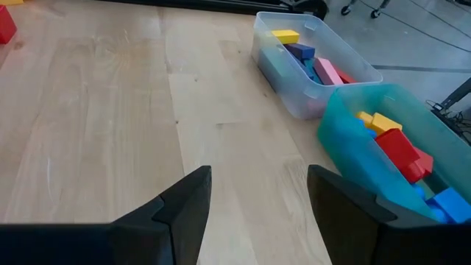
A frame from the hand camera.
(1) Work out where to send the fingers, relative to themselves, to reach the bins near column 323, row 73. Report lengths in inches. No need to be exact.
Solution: 4 inches right, 1 inch up, 10 inches forward
